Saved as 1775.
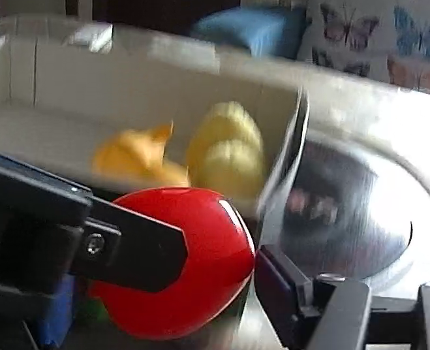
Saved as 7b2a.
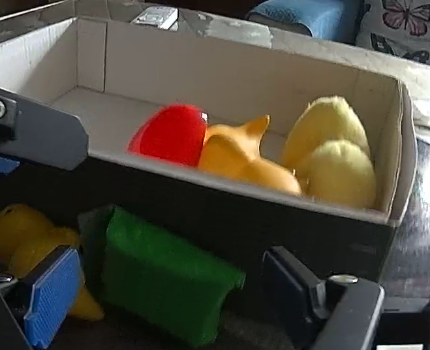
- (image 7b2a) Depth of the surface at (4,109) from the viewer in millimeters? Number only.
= 120
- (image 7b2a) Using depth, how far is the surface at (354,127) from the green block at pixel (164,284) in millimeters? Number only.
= 147
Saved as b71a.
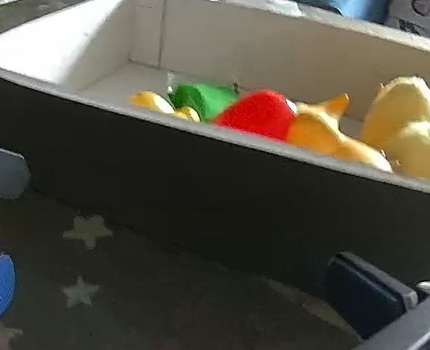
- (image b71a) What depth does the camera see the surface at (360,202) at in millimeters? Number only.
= 180
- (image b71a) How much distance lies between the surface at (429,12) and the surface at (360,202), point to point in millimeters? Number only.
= 1556
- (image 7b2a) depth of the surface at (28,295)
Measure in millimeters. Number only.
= 90
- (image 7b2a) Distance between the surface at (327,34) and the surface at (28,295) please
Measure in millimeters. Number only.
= 1443
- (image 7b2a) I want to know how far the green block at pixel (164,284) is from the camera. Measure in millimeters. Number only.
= 194
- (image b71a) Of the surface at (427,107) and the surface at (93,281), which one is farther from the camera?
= surface at (427,107)
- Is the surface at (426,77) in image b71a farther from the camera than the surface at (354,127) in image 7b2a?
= Yes.
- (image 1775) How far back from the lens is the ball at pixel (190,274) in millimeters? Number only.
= 133
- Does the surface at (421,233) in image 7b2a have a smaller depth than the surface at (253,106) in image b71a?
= No.
